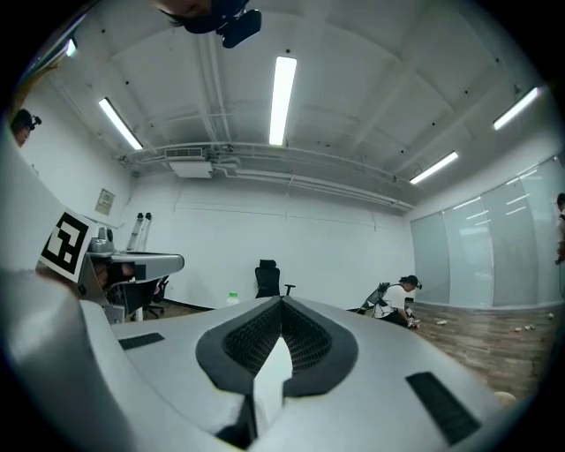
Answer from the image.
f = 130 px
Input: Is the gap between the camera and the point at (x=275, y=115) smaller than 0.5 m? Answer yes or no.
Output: No.
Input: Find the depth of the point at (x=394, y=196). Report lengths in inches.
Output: The point at (x=394, y=196) sits about 129.5 in away.
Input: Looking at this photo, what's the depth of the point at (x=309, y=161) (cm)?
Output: It's roughly 267.9 cm from the lens.
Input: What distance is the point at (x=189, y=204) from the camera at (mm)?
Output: Close to 2595 mm.
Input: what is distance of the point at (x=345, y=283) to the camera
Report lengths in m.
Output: 2.741 m.
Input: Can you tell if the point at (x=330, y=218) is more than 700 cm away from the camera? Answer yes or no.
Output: No.
